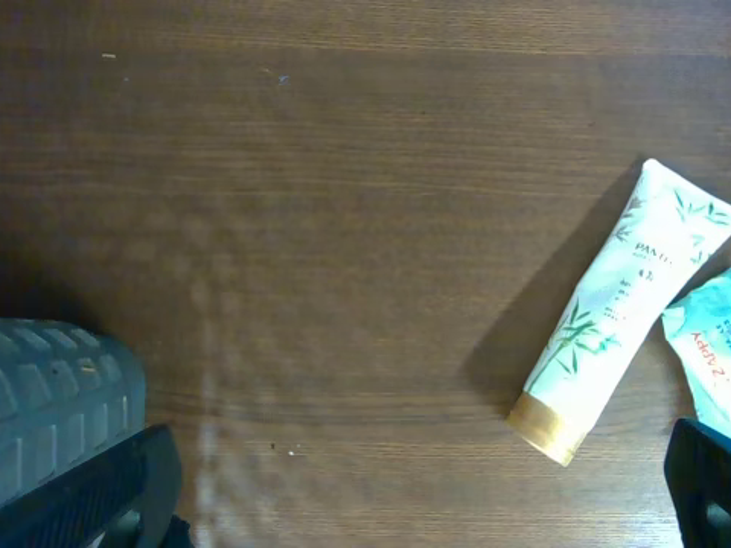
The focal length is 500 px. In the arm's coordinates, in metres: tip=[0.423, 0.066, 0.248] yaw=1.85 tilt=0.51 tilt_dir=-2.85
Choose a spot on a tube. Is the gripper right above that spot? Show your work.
Tube: at (676, 223)
Going straight down, the gripper lands at: (427, 342)
Offset right in the picture ≈ 0.167 m
Offset up in the picture ≈ 0.083 m
Picture right, in the arm's axes = (cos(yaw), sin(yaw)) = (cos(1.85), sin(1.85)) = (-0.276, 0.961)
Picture up, in the arm's axes = (-sin(yaw), cos(yaw)) = (-0.961, -0.276)
Move = offset right * picture right + offset up * picture up = 0.167 * (-0.276, 0.961) + 0.083 * (-0.961, -0.276) = (-0.126, 0.138) m
Goal = tip + move = (0.423, 0.066) + (-0.126, 0.138) = (0.297, 0.204) m
Length of the move = sqrt((-0.126)^2 + 0.138^2) = 0.187 m
Lined up (within 0.02 m)? 0.187 >= 0.02, so no
